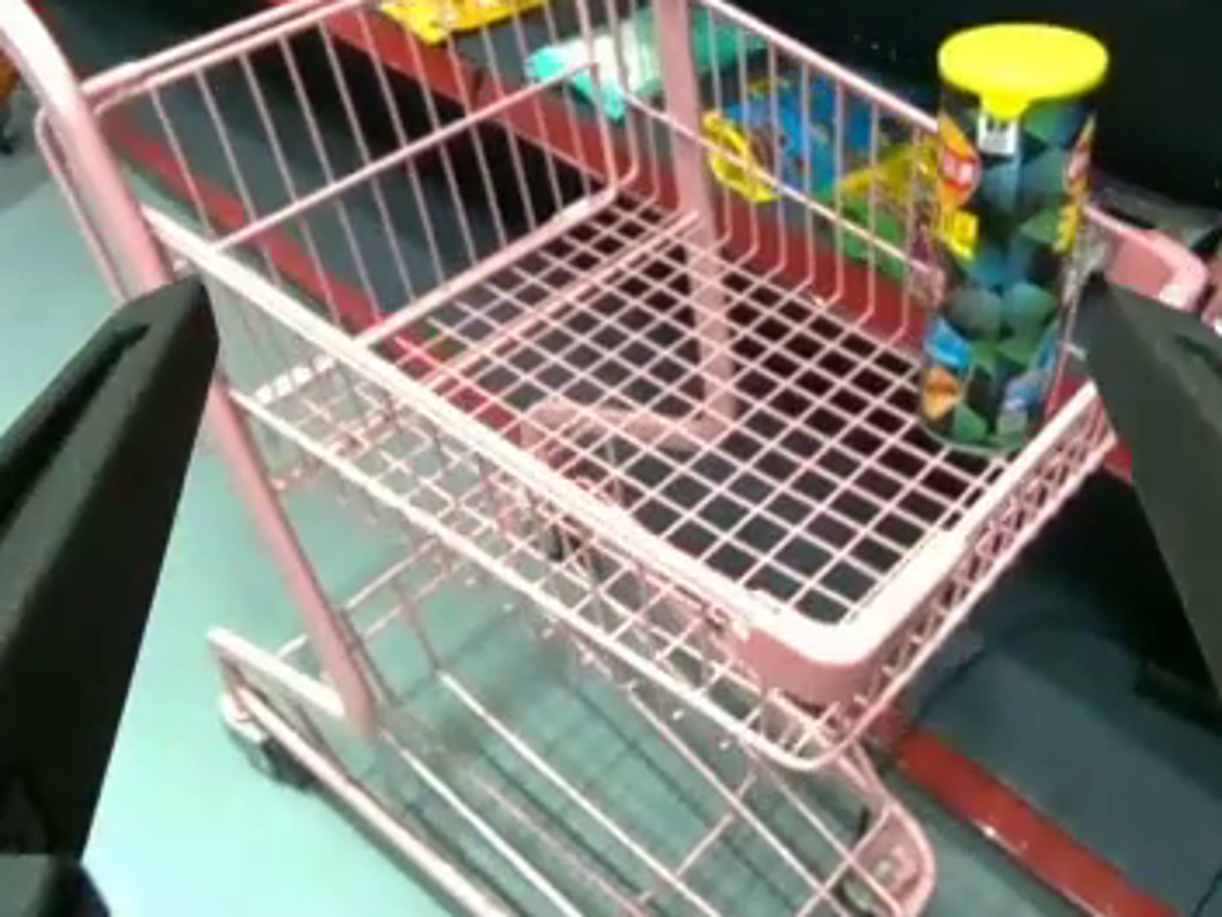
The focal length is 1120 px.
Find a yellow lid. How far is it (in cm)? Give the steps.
Pixel: (1018, 64)
Edge pixels: (942, 71), (1105, 71)
Size in the image = 1105 - 942 = 163 px
True size ~ 6.5 cm
Distance = focal length * true size / size in the image = 1120 * 6.5 / 163 = 44.7 cm
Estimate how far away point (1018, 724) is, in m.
1.02
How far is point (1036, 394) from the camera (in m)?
0.56
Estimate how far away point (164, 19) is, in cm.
220.6
